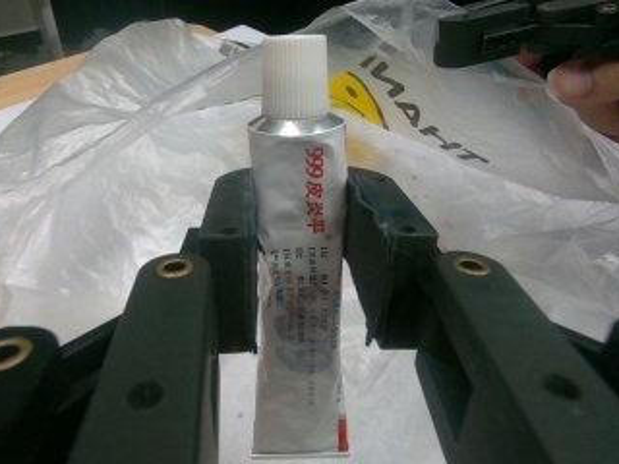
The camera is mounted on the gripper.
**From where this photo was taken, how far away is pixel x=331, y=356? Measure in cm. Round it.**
11

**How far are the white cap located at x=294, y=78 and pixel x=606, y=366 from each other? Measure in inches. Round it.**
3

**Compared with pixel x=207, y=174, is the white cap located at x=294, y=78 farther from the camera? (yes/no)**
No.

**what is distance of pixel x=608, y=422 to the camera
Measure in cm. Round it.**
5

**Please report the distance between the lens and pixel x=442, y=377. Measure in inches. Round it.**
3

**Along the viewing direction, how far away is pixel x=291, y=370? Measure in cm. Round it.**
11

